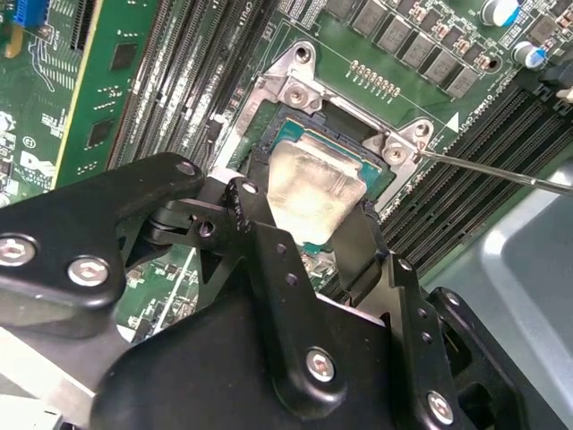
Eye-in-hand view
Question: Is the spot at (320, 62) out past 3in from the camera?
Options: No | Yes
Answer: Yes

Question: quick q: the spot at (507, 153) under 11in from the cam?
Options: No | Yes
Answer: Yes

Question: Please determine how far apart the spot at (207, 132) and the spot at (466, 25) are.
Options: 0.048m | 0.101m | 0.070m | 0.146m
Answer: 0.101m

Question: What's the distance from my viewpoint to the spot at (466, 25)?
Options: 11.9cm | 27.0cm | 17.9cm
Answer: 11.9cm

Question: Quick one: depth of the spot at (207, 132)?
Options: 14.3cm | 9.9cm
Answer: 14.3cm

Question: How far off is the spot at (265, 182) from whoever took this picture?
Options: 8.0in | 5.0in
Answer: 5.0in

